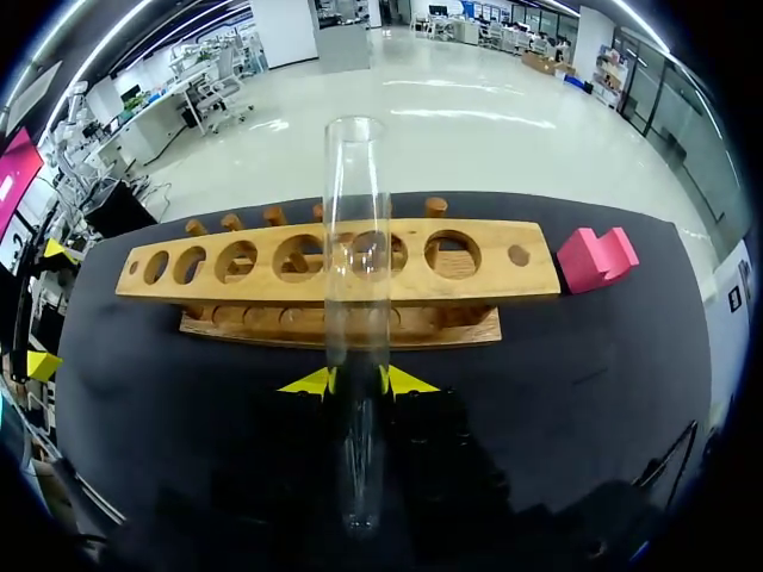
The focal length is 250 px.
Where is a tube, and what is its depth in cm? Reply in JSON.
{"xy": [355, 203], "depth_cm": 8.4}
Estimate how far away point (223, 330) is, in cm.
16.0
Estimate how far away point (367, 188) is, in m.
0.084
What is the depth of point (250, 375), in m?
0.153
